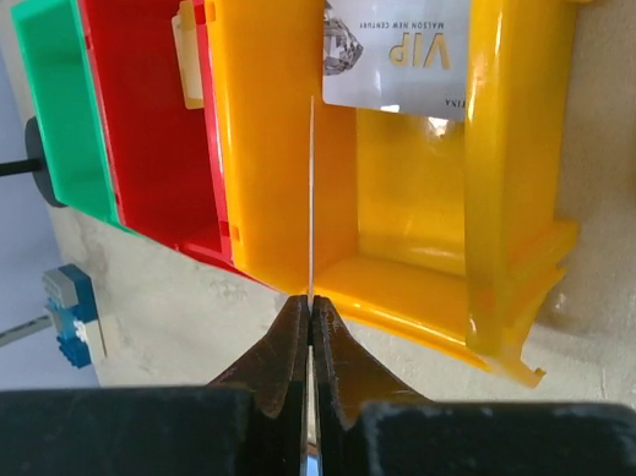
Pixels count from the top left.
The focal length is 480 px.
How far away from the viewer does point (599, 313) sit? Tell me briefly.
Close to 190 millimeters.
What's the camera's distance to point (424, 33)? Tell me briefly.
Approximately 179 millimeters.
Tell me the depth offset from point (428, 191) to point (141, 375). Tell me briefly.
Depth difference is 364 millimeters.
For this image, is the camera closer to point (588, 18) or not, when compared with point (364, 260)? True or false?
true
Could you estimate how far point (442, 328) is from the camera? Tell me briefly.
It's roughly 191 millimeters from the lens.
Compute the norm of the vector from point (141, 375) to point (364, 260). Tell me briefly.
I'd say 445 millimeters.
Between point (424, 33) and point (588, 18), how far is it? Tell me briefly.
I get 56 millimeters.
